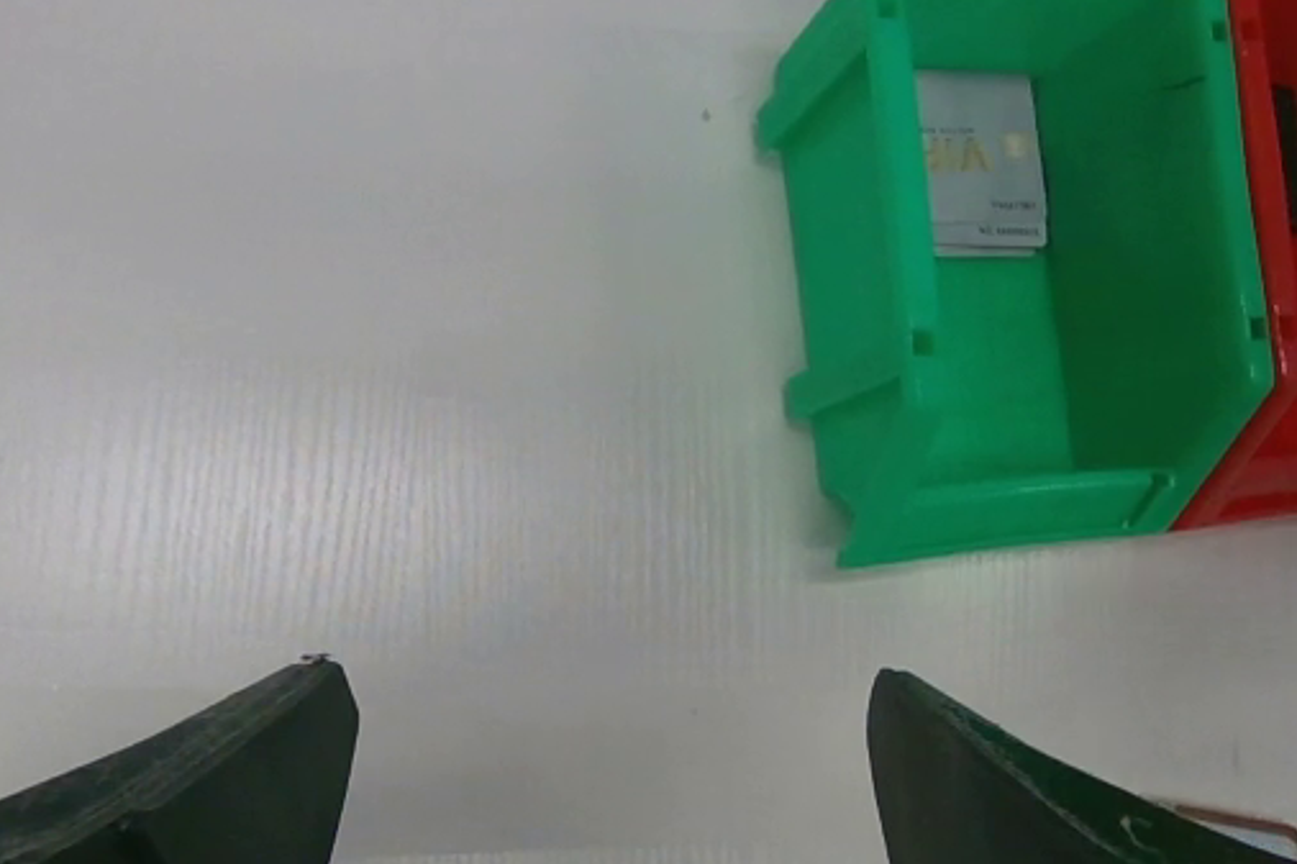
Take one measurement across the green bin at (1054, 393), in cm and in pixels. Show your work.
Actual size ≈ 13.1 cm
Edge pixels: (799, 263), (1249, 211)
Size in pixels = sqrt((1249 - 799)^2 + (263 - 211)^2) = 453 px
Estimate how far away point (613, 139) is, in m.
0.318
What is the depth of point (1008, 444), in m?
0.350
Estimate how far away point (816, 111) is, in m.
0.302
